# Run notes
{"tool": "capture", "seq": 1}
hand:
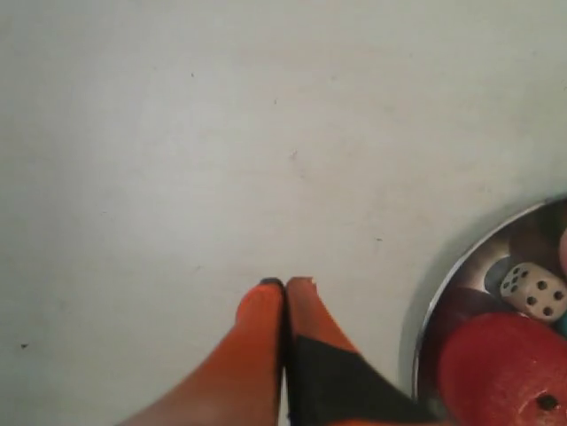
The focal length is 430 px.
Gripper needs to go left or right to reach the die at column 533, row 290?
right

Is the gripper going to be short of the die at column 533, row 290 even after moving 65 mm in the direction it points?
yes

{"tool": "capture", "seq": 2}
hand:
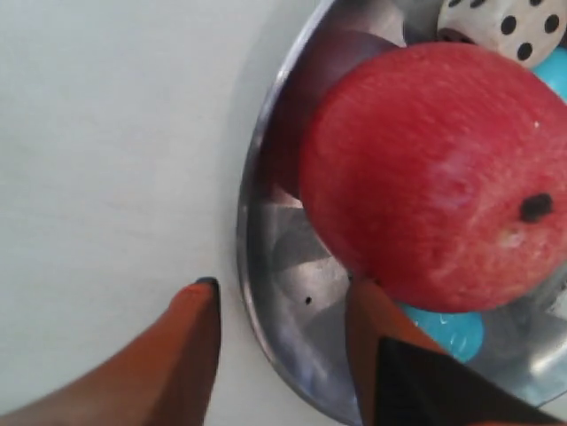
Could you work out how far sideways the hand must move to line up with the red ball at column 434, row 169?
right: 35 mm

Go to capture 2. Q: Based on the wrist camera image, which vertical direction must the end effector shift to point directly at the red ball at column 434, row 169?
up

